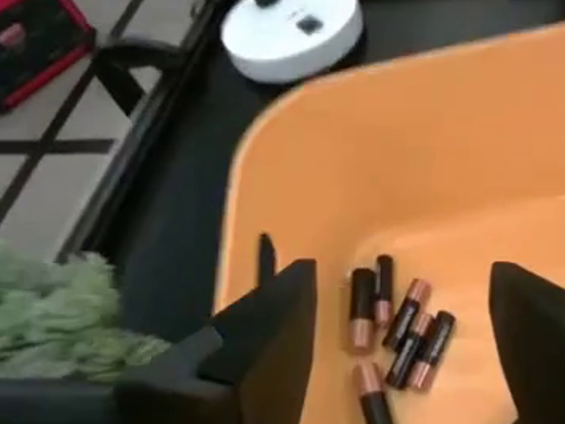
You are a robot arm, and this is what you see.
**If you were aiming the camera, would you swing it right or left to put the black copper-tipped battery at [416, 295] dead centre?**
right

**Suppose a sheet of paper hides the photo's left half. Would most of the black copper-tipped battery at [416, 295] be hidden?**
no

